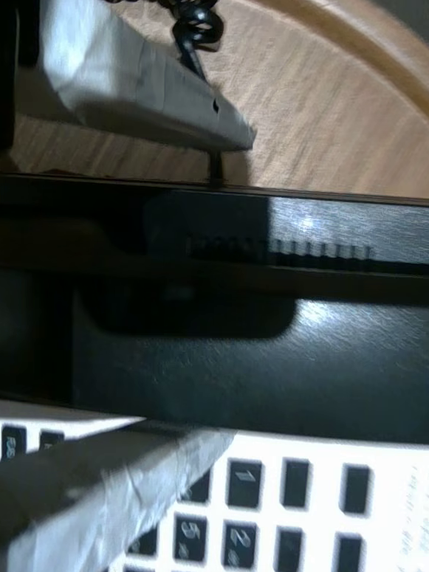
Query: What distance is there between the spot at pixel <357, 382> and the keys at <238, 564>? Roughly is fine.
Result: ~4 inches.
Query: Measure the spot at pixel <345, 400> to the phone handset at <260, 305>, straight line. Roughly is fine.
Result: ~1 inch.
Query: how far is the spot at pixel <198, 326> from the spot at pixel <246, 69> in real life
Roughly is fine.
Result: ~5 inches.
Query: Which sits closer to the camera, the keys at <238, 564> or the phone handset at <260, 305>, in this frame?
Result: The phone handset.
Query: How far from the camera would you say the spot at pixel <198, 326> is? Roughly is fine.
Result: ~3 inches.
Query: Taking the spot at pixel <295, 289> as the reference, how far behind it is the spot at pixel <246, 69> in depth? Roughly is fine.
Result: ~3 inches.
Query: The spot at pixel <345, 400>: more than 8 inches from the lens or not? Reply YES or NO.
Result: NO.
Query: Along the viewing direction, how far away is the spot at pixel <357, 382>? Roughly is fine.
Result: ~3 inches.
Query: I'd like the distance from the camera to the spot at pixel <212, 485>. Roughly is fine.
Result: ~6 inches.
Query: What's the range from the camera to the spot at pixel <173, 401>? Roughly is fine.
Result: ~3 inches.
